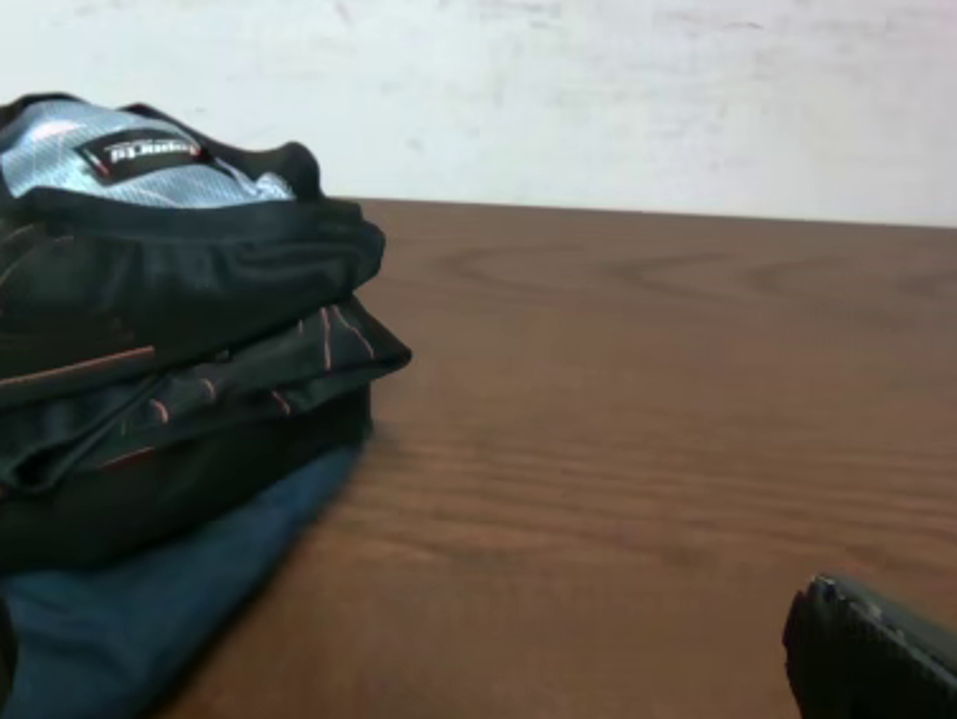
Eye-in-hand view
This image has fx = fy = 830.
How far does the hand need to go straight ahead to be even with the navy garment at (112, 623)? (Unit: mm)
104 millimetres ahead.
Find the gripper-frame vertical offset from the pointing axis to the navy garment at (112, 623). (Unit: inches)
You'd move 4.2 inches down.
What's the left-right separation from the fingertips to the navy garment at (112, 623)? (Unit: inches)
Roughly 3.3 inches left.
